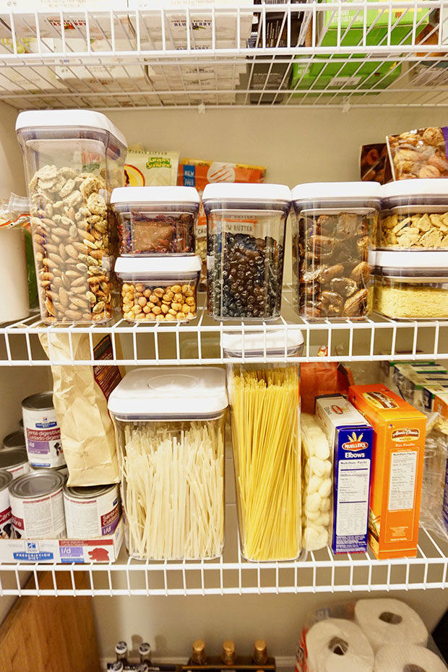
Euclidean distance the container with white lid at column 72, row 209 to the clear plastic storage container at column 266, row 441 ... 38 cm
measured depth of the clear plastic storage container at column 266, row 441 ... 74 cm
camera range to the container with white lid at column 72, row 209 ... 69 cm
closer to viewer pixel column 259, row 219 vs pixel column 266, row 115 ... pixel column 259, row 219
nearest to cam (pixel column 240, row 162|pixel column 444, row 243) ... pixel column 444, row 243
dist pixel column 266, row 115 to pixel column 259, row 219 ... 30 cm
